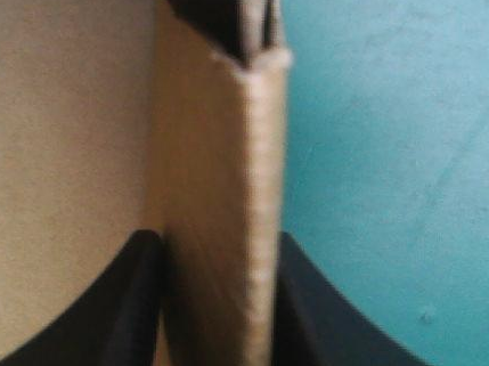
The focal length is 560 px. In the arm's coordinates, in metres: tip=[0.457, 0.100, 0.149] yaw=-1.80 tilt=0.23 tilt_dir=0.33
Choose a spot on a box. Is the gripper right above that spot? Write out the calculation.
Box: pixel (58, 92)
Where the gripper would land: (232, 189)
Offset right in the image ~ -0.046 m
Offset up in the image ~ 0.034 m
Image right, in the arm's axes = (cos(yaw), sin(yaw)) = (cos(-1.80), sin(-1.80)) = (-0.227, -0.974)
Image up, in the arm's axes = (-sin(yaw), cos(yaw)) = (0.974, -0.227)
Move = offset right * image right + offset up * image up = -0.046 * (-0.227, -0.974) + 0.034 * (0.974, -0.227) = (0.044, 0.037) m
Goal = tip + move = (0.457, 0.100) + (0.044, 0.037) = (0.501, 0.137) m
Length of the move = sqrt(0.044**2 + 0.037**2) = 0.057 m
Lined up (within 0.02 m)? 0.057 >= 0.02, so no
